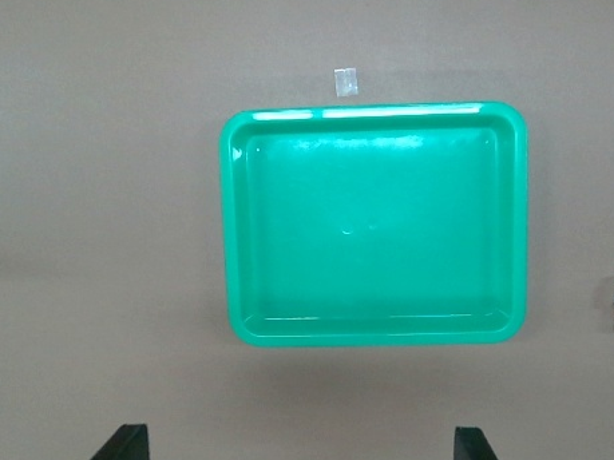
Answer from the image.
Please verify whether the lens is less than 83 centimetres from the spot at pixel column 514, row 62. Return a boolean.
true
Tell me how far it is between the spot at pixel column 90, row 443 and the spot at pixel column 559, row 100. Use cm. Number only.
70.3
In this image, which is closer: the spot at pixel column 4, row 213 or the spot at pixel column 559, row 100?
spot at pixel column 559, row 100
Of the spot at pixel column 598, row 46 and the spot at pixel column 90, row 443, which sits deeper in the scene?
spot at pixel column 90, row 443
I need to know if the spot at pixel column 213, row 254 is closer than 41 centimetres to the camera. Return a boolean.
false
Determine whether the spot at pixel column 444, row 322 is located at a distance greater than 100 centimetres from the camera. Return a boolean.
false
